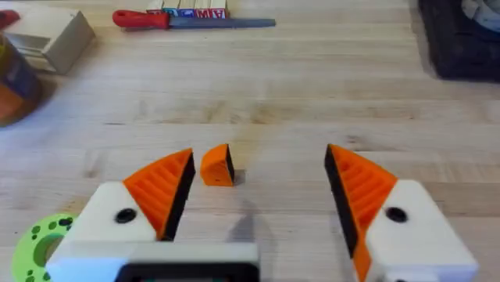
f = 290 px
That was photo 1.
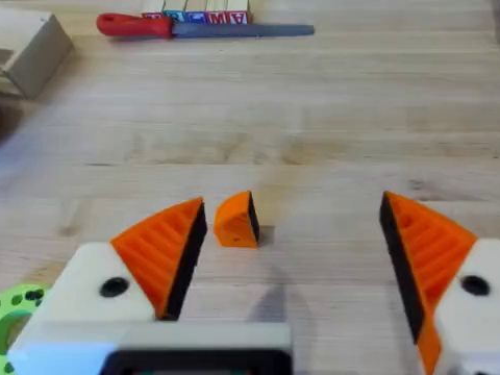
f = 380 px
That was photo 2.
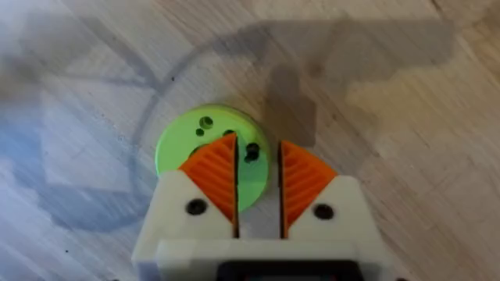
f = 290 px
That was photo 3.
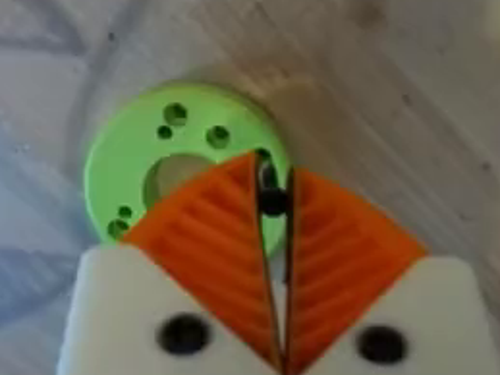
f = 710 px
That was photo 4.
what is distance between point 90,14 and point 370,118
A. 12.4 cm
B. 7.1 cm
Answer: A.
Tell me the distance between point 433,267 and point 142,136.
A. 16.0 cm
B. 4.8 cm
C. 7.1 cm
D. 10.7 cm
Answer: A.
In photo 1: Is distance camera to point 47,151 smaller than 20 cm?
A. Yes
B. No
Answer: B.
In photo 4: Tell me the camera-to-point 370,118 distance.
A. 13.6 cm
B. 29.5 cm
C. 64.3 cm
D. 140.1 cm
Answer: B.
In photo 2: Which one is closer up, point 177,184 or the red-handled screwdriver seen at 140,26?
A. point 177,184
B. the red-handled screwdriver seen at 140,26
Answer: A.
